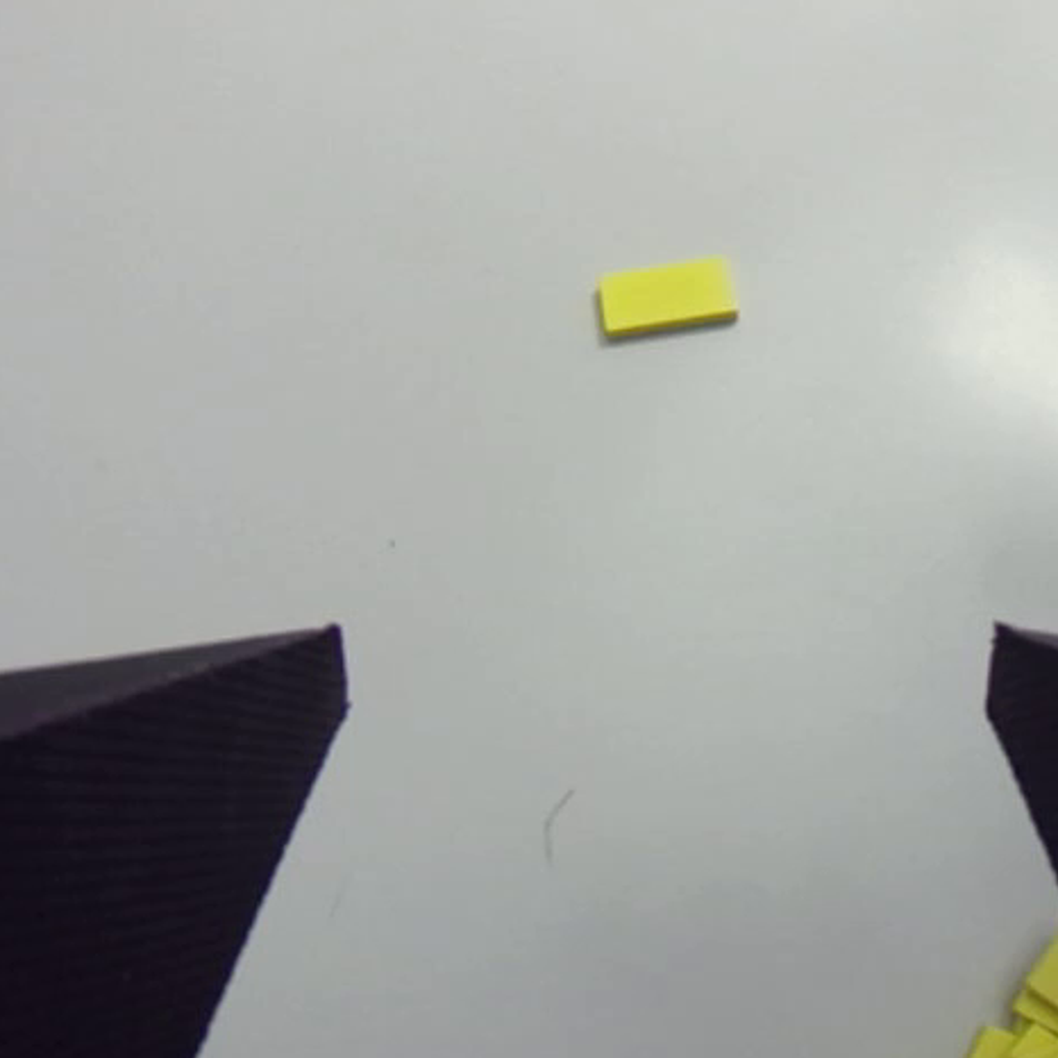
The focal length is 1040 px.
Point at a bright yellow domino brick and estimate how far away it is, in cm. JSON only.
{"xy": [677, 296], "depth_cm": 32.7}
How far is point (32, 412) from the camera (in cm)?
32.8
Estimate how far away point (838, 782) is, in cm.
25.4
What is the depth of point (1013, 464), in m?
0.294
